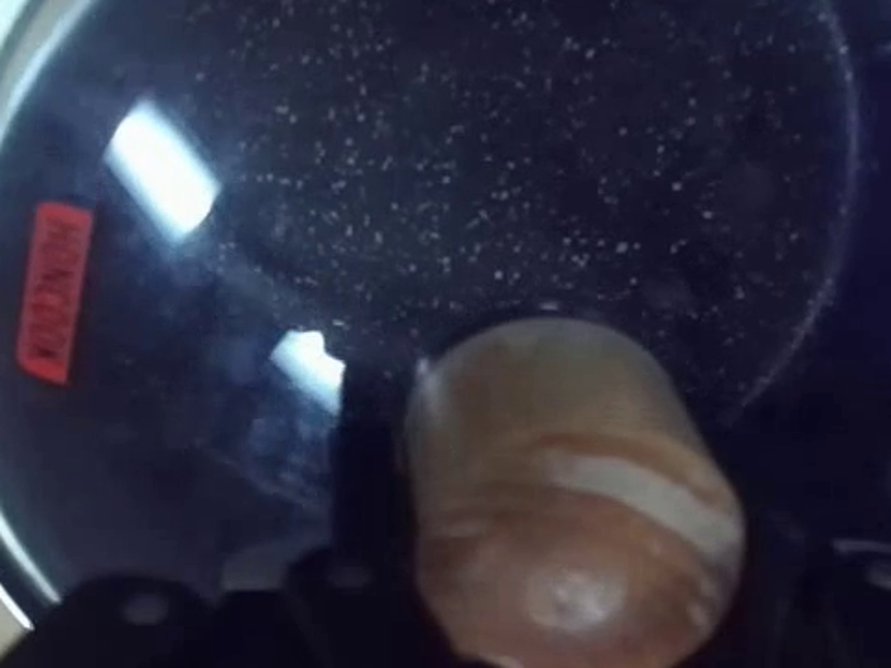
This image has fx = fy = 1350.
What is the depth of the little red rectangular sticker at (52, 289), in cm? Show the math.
Actual span ≈ 2.4 cm
Opposite edges: (40, 376), (66, 203)
Span in pixels = sqrt((66 - 40)^2 + (376 - 203)^2) = 175 px
Depth = focal length * actual span / span in pixels = 1350 * 2.4 / 175 = 18.5 cm
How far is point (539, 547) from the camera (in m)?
0.141
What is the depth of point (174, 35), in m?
0.173
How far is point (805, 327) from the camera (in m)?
0.186
